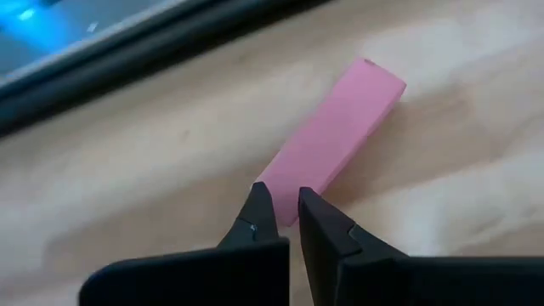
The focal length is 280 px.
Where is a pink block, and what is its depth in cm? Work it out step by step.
Pixel: (331, 140)
Endpoints: (307, 123), (349, 160)
Size in the image = √((349 − 307)² + (160 − 123)²) = 56 px
Real size ≈ 2.2 cm
Depth = focal length × real size ÷ size in the image = 280 × 2.2 ÷ 56 = 11.0 cm
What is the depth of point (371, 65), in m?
0.108
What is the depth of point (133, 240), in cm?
12.5
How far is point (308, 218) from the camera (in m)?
0.086
